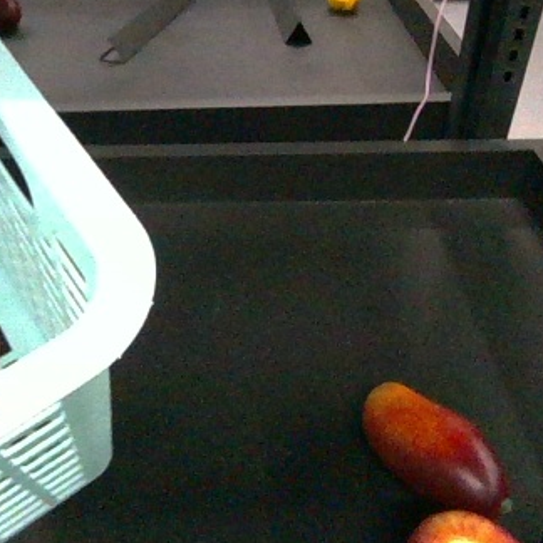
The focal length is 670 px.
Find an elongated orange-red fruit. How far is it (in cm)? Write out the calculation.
Position in the image: (434, 448)
Endpoints: (414, 491), (456, 413)
Size in pixels = √((456 − 414)² + (491 − 413)²) = 89 px
Real size ≈ 6.4 cm
Distance from the camera = focal length × real size ÷ size in pixels = 670 × 6.4 ÷ 89 = 48.2 cm
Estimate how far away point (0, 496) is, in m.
0.27
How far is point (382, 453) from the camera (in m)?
0.50
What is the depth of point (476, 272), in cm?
70.8
